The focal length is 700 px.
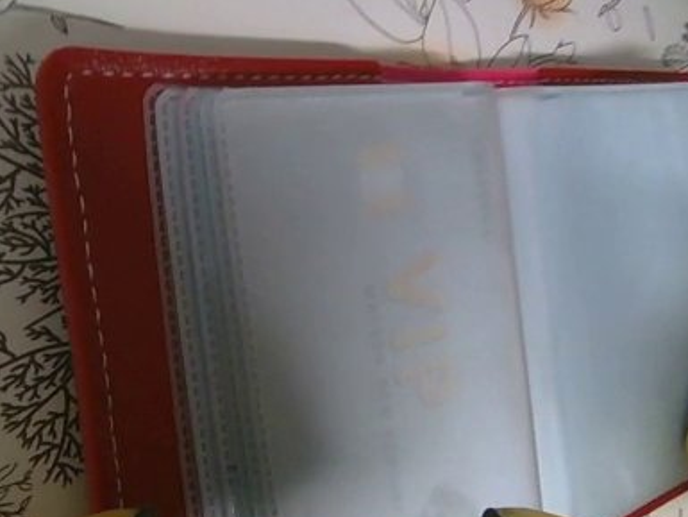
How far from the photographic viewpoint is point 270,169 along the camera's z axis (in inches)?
3.96

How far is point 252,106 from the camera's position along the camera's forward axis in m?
0.100

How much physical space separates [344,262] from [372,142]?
0.065 ft

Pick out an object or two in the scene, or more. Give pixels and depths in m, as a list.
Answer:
- credit cards (417,339): 0.118 m

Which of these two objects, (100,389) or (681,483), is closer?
(100,389)

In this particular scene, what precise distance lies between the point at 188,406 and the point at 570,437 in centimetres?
8.4

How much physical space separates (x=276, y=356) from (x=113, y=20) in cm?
5.5

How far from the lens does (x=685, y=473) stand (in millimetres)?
170

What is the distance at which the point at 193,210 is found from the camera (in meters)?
0.097

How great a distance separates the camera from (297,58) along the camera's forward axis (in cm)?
11.9

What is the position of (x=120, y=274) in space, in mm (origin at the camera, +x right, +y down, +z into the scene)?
(-30, 2, 92)

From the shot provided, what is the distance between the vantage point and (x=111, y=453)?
0.303 ft

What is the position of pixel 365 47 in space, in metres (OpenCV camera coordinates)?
(0.004, -0.038, 0.128)

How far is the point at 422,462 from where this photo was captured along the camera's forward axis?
0.389ft

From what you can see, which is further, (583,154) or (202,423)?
(583,154)

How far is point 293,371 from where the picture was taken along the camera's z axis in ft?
0.345

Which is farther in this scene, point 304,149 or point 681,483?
point 681,483
